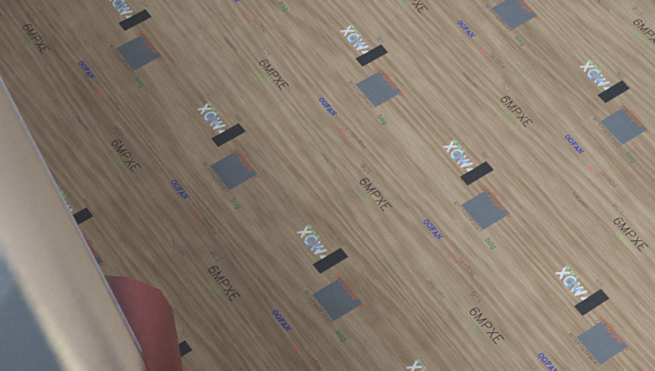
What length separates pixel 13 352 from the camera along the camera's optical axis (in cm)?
75.0

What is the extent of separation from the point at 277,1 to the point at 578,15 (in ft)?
1.12

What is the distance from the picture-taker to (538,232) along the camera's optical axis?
1.83 m

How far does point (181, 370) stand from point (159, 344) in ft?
0.09

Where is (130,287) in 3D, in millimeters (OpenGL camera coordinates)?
(-100, -52, -893)

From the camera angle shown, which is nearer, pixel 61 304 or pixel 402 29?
pixel 61 304

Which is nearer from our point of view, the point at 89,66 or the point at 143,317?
the point at 143,317

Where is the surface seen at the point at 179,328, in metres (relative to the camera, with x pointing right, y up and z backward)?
(-0.149, -0.143, -1.763)

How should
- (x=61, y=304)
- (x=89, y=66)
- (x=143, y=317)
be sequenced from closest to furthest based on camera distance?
(x=61, y=304)
(x=143, y=317)
(x=89, y=66)

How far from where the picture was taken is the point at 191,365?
1.74m

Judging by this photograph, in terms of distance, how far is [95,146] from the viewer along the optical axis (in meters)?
1.88

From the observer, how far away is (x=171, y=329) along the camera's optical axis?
91.1 centimetres

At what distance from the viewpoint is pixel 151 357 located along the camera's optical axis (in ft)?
2.88

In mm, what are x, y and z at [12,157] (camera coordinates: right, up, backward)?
(-120, 11, -669)

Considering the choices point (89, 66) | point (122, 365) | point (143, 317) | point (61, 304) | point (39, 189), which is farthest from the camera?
point (89, 66)

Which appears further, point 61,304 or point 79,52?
point 79,52

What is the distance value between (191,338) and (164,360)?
0.88 meters

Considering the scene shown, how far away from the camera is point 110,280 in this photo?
2.919 ft

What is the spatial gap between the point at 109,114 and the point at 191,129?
92 mm

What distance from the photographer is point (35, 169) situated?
695 mm

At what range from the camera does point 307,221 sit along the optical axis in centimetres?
183.5

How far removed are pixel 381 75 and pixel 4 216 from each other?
1284mm

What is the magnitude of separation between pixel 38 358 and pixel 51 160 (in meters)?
1.13
